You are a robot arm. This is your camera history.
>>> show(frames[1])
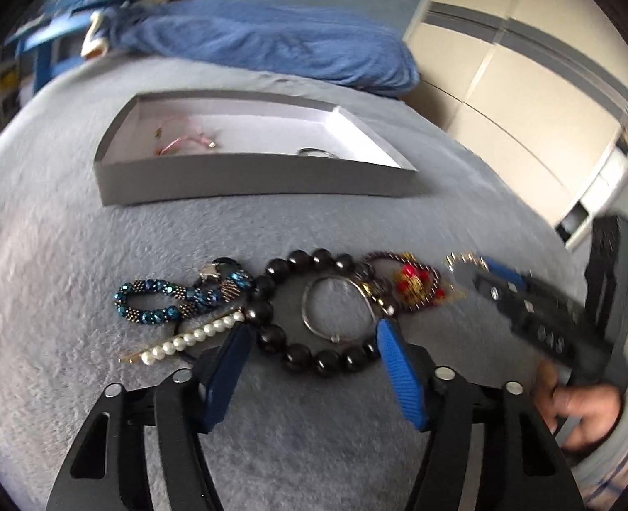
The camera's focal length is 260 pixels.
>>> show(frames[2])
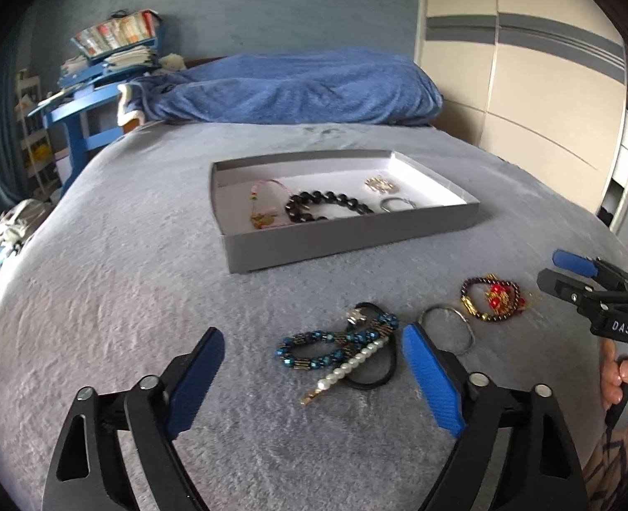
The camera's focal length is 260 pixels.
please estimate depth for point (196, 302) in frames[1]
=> Looks like 4.5 inches.
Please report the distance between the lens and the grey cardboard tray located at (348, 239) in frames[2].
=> I'd say 8.3 inches.
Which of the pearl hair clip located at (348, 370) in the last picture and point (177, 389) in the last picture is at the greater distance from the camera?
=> The pearl hair clip located at (348, 370) in the last picture is more distant.
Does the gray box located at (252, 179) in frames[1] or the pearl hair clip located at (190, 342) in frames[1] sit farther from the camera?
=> Probably the gray box.
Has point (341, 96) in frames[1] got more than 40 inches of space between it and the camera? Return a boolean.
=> false
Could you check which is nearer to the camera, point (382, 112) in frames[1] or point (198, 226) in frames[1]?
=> The nearer one is point (198, 226) in frames[1].
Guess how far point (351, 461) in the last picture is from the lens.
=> Looks like 3.6 inches.
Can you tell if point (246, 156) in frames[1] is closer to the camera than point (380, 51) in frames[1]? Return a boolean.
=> true
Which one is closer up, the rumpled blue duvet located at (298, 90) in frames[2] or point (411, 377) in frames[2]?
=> Should be point (411, 377) in frames[2].
